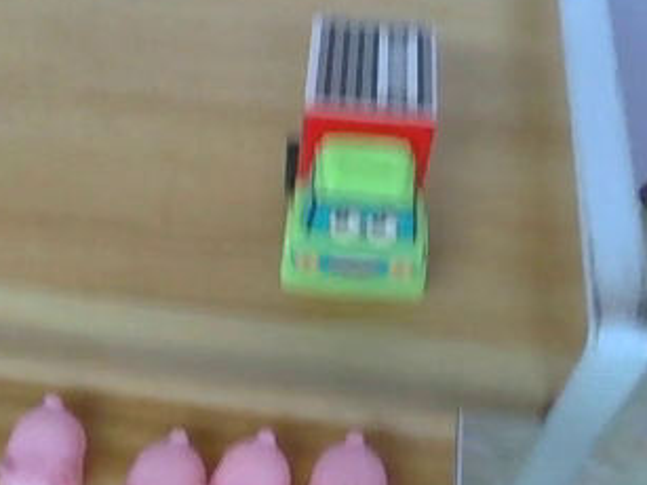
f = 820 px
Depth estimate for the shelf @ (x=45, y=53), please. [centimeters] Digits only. 22.1
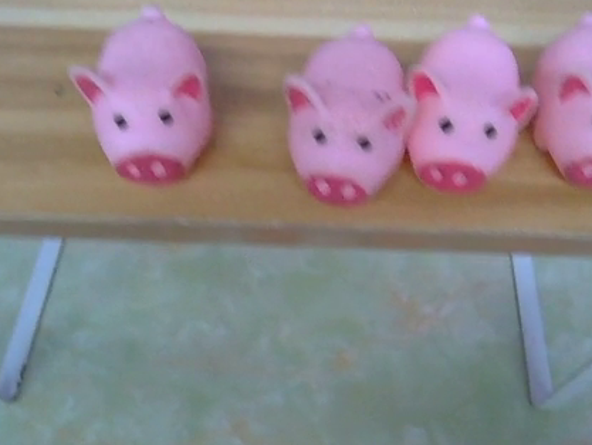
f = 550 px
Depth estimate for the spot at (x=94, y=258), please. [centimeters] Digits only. 33.6
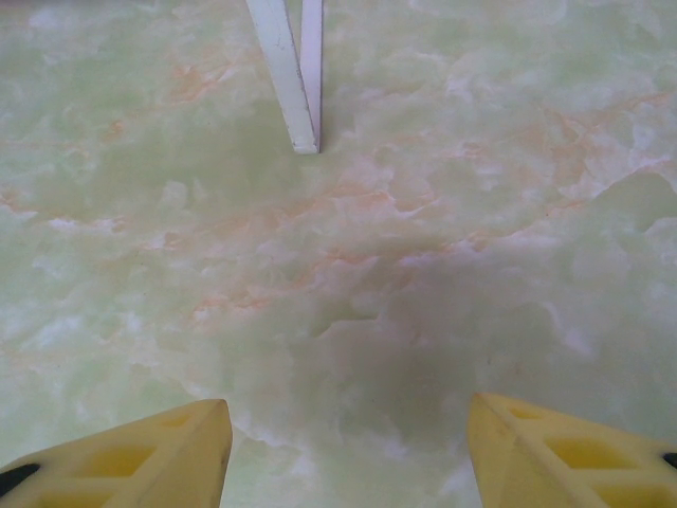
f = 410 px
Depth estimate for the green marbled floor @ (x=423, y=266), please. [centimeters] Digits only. 18.8
